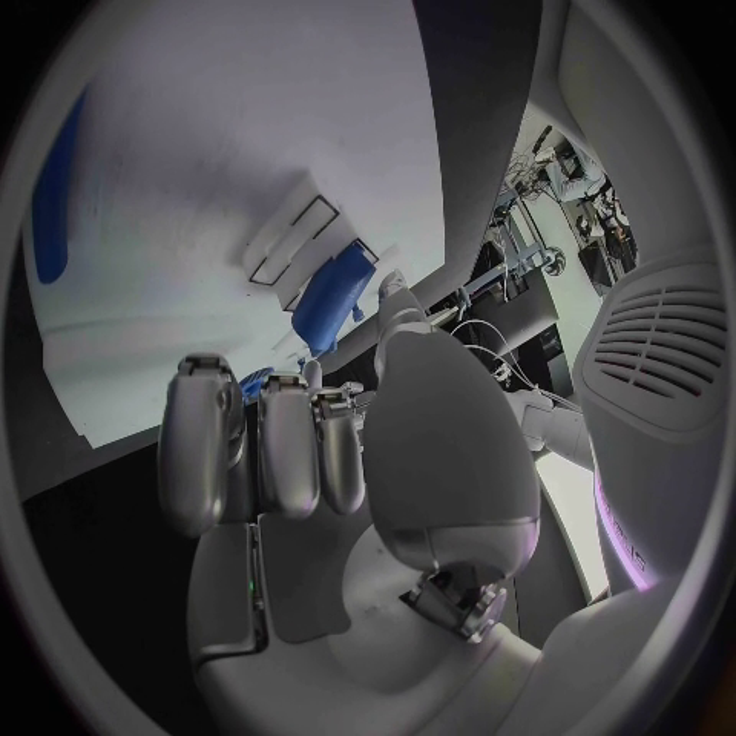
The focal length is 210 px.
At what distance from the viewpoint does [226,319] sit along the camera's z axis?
129mm

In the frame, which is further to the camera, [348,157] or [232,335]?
[232,335]

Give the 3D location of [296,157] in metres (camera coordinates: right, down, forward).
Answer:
(-0.028, -0.070, 0.066)

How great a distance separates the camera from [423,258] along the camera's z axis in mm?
239

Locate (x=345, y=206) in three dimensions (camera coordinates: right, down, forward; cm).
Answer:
(-1.0, -7.6, 10.7)

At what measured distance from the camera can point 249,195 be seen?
0.069m

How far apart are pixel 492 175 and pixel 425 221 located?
0.276 ft

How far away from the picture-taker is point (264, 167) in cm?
6.3

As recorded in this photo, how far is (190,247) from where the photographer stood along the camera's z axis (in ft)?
0.226

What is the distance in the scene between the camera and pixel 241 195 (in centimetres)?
6.7

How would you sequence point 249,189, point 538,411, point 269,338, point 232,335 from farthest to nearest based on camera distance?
point 538,411, point 269,338, point 232,335, point 249,189

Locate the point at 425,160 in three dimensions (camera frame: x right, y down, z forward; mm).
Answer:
(39, -103, 100)

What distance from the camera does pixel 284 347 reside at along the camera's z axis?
24.6cm

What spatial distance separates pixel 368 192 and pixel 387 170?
0.050ft

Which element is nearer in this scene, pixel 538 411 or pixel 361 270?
pixel 361 270

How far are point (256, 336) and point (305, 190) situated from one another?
134 mm

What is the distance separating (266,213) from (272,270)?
0.027m

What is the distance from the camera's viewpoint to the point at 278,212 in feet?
0.280

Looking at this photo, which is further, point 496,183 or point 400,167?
point 496,183

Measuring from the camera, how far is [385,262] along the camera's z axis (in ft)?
0.632

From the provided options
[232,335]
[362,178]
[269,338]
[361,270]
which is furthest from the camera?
[269,338]

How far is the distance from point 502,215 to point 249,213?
165.3 centimetres

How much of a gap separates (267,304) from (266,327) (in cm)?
3.4
